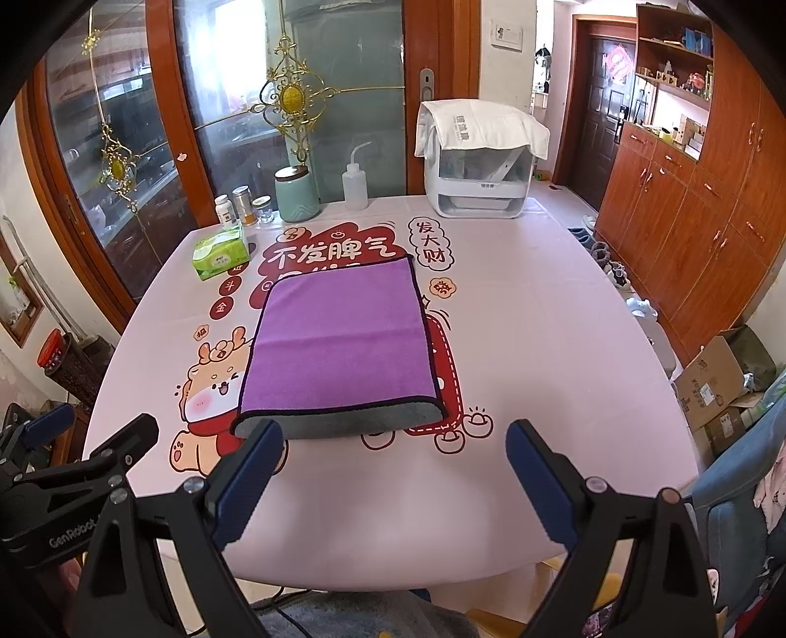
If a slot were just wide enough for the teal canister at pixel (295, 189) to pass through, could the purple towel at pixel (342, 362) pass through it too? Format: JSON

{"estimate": "no"}

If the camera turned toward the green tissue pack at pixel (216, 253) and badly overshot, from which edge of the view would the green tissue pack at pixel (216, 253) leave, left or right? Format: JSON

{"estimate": "right"}

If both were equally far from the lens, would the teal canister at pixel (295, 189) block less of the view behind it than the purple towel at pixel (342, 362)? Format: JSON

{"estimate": "yes"}

